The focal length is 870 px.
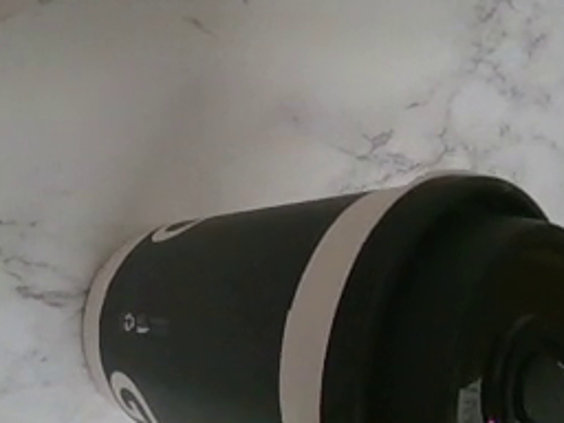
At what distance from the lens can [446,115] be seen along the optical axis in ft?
1.258

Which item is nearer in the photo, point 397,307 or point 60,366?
point 397,307

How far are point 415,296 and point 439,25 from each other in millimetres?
242

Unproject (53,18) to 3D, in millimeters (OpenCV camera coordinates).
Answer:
(-67, -56, 250)

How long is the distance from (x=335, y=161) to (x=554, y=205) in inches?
6.36

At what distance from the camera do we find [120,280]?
23.9 centimetres

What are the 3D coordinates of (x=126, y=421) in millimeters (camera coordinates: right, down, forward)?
(-48, 65, 262)

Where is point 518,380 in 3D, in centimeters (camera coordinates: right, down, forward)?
(4.5, 3.3, 16.9)

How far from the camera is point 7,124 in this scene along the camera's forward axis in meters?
0.238

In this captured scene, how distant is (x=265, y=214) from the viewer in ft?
0.702

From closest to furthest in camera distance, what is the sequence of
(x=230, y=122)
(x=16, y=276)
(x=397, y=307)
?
(x=397, y=307), (x=16, y=276), (x=230, y=122)

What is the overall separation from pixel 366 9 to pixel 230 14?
7.2cm

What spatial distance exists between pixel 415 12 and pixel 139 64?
14.5 centimetres

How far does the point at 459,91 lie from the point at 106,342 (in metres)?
0.216

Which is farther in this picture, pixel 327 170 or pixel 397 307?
pixel 327 170

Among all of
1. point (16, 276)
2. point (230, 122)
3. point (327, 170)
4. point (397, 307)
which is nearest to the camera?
point (397, 307)

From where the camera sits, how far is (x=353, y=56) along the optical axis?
13.48 inches

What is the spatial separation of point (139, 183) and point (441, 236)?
0.405ft

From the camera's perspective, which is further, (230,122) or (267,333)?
(230,122)

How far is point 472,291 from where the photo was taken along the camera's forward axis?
0.160 meters

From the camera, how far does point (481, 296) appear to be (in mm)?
162

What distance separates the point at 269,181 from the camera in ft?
1.013

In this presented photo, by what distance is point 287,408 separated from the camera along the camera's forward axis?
17.1 cm
